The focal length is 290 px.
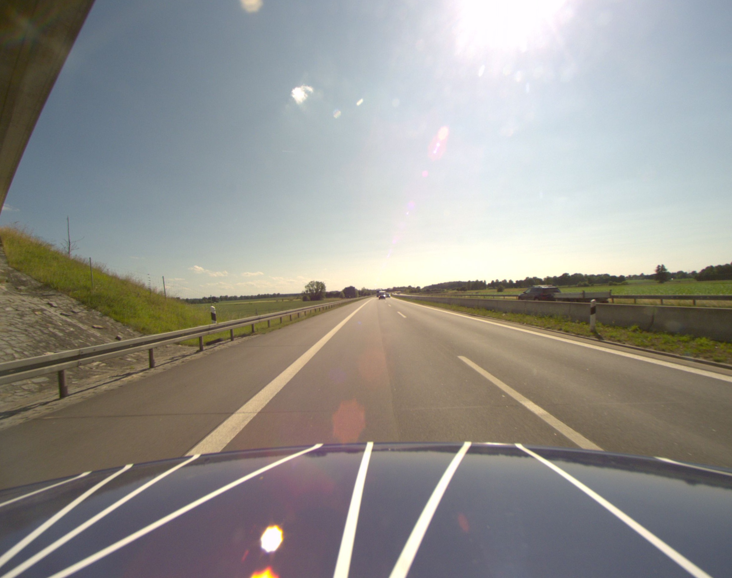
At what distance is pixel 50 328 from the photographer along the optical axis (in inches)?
408

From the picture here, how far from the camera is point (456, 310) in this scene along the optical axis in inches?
926

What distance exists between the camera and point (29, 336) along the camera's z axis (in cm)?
932

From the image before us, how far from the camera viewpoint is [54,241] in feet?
58.9

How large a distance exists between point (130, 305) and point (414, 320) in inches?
565

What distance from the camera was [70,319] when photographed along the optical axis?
11.5 m

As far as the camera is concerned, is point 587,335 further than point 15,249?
No

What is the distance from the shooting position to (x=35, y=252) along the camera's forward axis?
15.0 meters

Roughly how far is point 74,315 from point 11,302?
68.9 inches

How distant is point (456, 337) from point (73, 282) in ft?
57.9

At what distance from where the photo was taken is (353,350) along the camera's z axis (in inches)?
342

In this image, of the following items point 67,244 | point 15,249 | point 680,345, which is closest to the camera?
point 680,345

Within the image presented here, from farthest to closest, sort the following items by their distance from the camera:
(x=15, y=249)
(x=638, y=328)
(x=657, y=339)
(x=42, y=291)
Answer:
(x=15, y=249), (x=42, y=291), (x=638, y=328), (x=657, y=339)

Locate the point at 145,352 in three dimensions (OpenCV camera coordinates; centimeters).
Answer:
(-493, 142, 652)

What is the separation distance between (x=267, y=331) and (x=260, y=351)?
5.10 meters

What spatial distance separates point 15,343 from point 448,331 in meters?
14.2

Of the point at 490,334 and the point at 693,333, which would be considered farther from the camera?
the point at 490,334

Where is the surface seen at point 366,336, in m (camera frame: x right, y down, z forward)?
(0.02, 1.88, 11.40)

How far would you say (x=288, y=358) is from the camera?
786cm

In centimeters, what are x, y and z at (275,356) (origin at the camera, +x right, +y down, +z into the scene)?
(-257, 192, 824)

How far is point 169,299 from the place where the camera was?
1774 centimetres

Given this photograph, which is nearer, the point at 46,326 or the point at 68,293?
the point at 46,326

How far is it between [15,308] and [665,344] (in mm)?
20713
